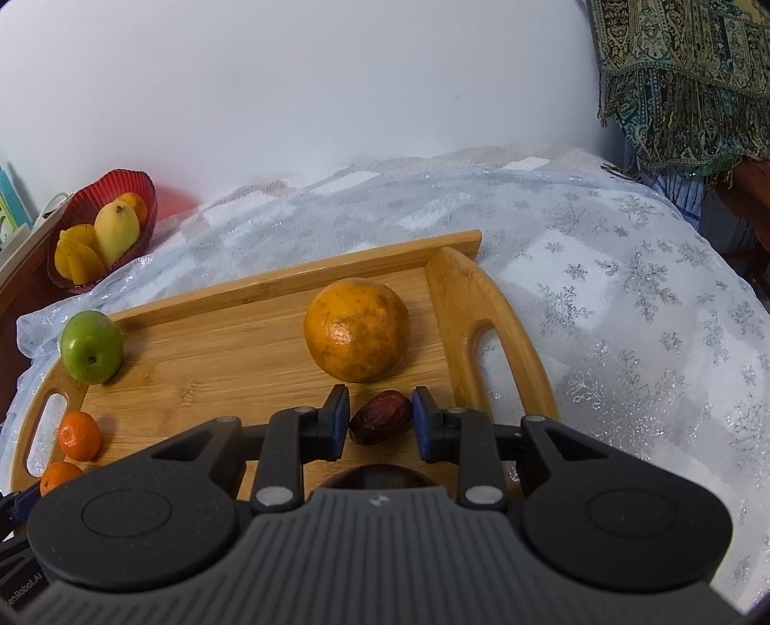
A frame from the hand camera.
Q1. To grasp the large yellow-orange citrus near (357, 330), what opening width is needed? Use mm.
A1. 52 mm

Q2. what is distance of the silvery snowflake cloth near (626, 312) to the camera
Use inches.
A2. 7.8 in

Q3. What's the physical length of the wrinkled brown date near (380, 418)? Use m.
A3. 0.028 m

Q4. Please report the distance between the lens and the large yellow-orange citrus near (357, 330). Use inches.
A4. 6.4 in

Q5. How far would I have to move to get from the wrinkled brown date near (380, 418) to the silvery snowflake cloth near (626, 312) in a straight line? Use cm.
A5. 17.8 cm

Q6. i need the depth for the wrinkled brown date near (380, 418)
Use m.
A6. 0.134 m

